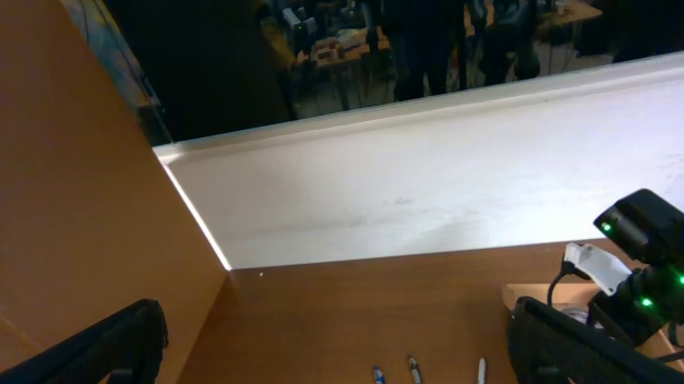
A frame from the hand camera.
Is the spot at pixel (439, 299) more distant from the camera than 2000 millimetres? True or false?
False

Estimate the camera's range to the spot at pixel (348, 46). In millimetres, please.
746

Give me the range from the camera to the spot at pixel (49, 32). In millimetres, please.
610

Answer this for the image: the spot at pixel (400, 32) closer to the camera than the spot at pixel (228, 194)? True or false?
True

